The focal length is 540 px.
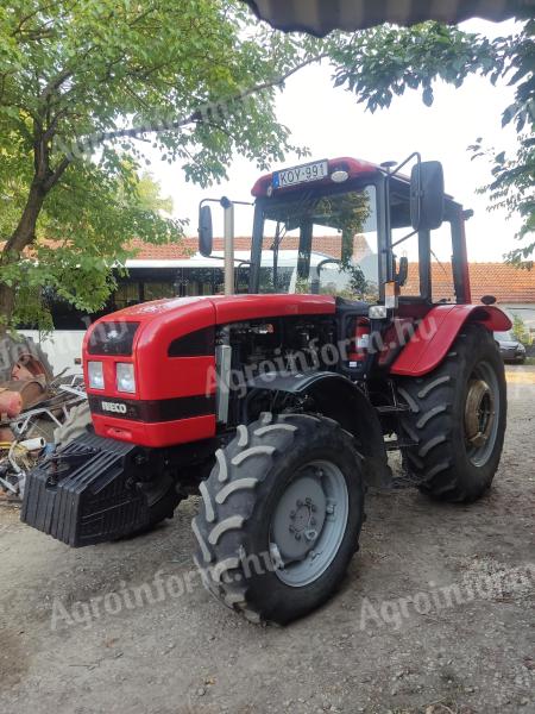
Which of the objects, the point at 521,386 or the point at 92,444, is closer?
the point at 92,444

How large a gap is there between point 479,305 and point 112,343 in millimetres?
2861

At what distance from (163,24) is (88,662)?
644 cm

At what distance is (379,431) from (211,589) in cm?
137

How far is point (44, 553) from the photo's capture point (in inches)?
142

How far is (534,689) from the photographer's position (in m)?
2.11

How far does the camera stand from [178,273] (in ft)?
38.8

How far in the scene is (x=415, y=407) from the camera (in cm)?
378

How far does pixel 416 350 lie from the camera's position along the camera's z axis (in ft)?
12.7

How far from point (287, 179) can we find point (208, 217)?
62 cm

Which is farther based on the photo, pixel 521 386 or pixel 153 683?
pixel 521 386

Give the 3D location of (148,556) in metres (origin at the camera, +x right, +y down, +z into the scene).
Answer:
(-0.76, 1.26, 3.45)

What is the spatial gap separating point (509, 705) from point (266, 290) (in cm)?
292

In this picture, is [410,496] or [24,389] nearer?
[410,496]

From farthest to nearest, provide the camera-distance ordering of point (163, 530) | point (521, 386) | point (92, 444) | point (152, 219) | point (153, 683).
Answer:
point (521, 386)
point (152, 219)
point (163, 530)
point (92, 444)
point (153, 683)

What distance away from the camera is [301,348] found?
354 centimetres

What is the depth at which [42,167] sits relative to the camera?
696cm

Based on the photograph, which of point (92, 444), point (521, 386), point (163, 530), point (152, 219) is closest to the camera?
point (92, 444)

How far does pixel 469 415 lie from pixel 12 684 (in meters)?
3.16

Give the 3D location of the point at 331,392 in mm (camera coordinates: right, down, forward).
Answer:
(373, 205, 3188)

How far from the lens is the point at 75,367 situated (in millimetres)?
10547

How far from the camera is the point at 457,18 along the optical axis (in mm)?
1654

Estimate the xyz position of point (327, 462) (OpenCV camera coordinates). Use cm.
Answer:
(31, 55, 284)
